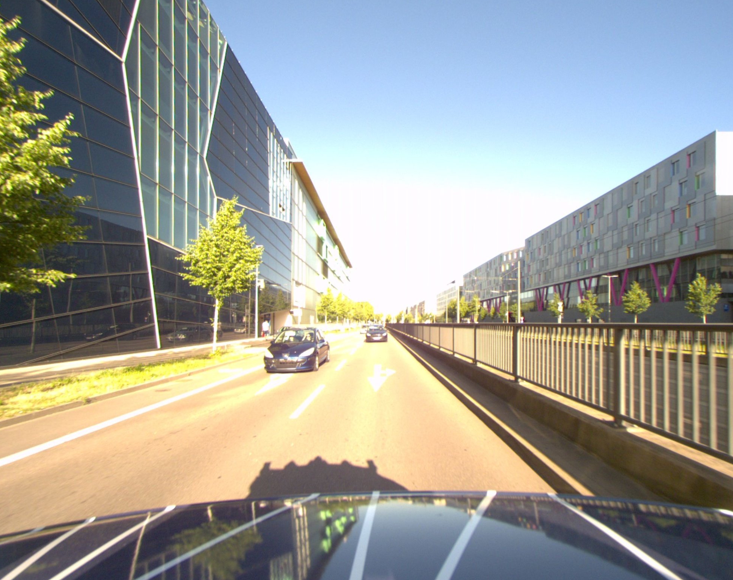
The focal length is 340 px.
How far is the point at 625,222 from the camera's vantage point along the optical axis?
6402 cm

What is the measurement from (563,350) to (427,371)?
703 centimetres

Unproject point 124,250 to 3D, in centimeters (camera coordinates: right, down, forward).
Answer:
(-1107, -174, 1626)

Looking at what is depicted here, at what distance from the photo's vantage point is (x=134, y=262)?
1690 centimetres

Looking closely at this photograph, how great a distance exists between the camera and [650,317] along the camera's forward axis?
5664 cm

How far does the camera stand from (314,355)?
11201 mm

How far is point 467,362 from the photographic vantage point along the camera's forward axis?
8655 millimetres

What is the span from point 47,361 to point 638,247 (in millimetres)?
77330

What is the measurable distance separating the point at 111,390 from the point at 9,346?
5.37 meters

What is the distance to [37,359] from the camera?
1191cm

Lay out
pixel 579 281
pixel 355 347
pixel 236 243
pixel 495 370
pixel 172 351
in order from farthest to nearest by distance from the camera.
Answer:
pixel 579 281, pixel 355 347, pixel 172 351, pixel 236 243, pixel 495 370

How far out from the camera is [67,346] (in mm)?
13027

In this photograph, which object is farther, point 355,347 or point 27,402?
point 355,347

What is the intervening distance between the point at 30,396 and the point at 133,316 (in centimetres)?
935

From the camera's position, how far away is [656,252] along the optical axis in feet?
185

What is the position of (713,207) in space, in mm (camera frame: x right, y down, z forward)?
(47904, -11243, 46885)

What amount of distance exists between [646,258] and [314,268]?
5764 centimetres

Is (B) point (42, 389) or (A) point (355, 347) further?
(A) point (355, 347)

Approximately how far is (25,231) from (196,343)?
1601cm

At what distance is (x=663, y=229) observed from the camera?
55073 mm

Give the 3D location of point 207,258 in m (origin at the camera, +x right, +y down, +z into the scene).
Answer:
(-6.83, -1.31, 15.18)

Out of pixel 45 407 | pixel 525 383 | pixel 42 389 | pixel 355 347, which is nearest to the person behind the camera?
pixel 525 383
